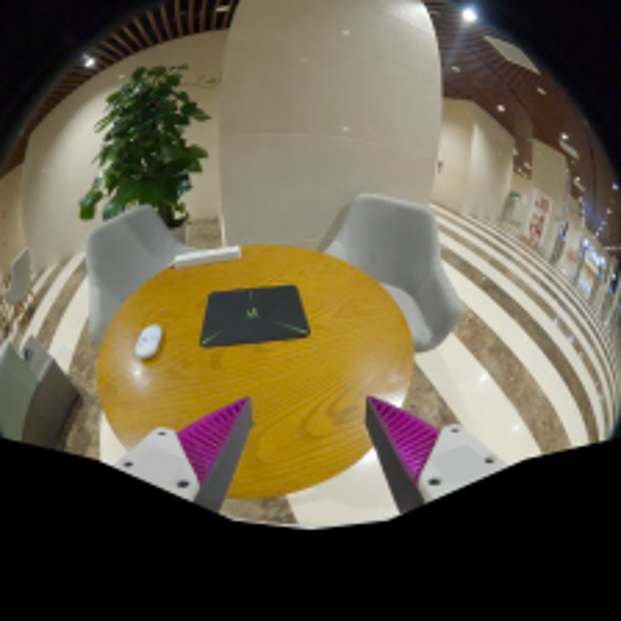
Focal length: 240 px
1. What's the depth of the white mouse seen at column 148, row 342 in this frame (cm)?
Around 44.7 cm.
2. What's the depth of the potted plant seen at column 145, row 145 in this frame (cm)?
Around 94.7 cm.
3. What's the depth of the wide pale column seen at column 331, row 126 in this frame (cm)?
Around 98.1 cm.
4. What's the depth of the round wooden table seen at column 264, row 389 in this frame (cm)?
Around 42.1 cm.
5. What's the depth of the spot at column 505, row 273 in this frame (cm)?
Around 287.2 cm.
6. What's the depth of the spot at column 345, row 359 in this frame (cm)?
Around 48.7 cm.
